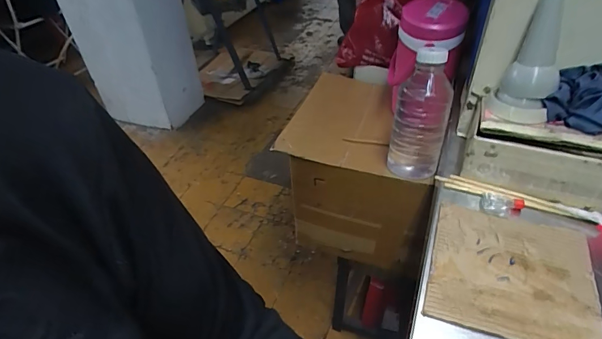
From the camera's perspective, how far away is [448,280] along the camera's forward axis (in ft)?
1.419

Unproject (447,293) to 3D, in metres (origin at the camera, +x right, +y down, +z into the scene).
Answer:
(0.165, 0.140, 0.419)

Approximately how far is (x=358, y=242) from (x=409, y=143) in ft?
0.932

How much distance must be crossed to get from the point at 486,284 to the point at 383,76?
652 mm

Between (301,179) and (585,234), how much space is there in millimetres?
500

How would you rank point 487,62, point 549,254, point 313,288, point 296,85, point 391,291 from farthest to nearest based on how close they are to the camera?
point 296,85
point 313,288
point 391,291
point 487,62
point 549,254

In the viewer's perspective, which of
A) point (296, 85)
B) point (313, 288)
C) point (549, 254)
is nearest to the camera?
point (549, 254)

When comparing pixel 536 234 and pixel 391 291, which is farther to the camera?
pixel 391 291

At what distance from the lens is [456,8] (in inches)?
27.91

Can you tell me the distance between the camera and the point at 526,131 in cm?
49.9

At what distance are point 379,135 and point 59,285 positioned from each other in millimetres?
712

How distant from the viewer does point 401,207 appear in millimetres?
747

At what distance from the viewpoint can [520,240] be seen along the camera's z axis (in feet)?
1.565

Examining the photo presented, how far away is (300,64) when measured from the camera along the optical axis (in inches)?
113.81

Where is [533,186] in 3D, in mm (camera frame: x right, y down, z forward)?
(325, 24, 526)

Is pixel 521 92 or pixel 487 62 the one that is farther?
pixel 487 62

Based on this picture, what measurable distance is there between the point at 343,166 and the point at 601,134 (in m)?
0.399

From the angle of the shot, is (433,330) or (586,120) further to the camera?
(586,120)

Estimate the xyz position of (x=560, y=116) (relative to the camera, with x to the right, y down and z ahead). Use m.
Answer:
(0.350, -0.071, 0.512)

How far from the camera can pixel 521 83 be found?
518 mm

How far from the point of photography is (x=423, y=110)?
2.130ft

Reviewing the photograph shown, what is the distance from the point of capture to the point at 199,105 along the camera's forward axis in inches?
90.01

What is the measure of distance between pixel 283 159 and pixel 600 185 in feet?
4.632
